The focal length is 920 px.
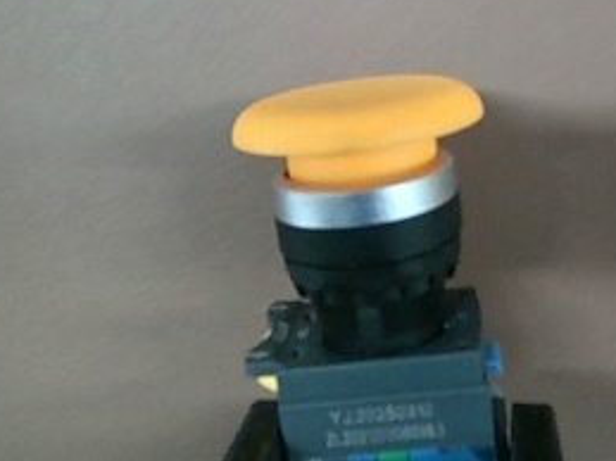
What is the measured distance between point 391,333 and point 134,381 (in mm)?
74

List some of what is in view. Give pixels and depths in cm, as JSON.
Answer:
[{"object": "button", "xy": [376, 333], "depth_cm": 14.4}]

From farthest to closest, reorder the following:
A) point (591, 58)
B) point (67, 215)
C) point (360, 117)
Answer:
1. point (67, 215)
2. point (591, 58)
3. point (360, 117)

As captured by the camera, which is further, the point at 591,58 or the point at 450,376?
the point at 591,58

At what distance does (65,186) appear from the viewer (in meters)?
0.192

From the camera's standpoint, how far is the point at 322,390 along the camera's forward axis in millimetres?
146

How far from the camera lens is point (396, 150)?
0.458 feet

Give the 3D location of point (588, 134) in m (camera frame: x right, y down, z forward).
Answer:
(0.055, -0.019, 0.174)

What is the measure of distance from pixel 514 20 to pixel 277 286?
0.233 feet

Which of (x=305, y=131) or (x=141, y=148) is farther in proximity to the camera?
(x=141, y=148)

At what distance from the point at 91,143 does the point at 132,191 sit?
1.2cm

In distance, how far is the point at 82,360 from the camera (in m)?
0.201

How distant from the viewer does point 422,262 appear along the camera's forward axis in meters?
0.142

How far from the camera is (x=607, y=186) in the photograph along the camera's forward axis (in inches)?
6.94

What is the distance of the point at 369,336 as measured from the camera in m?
0.145

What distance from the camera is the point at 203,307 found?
0.194 metres

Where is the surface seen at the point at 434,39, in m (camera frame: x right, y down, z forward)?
(0.024, -0.037, 0.174)

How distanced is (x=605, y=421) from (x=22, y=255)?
0.403 ft
